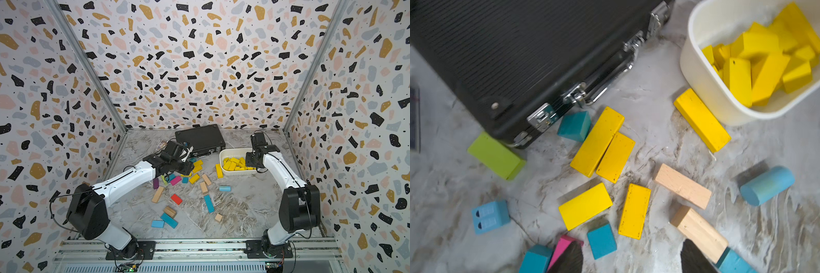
Compute the displacement from the fingertips to the black case @ 521,43 in the end-effector frame. Report lengths in cm.

left 12.2, up 10.0, forward 15.9

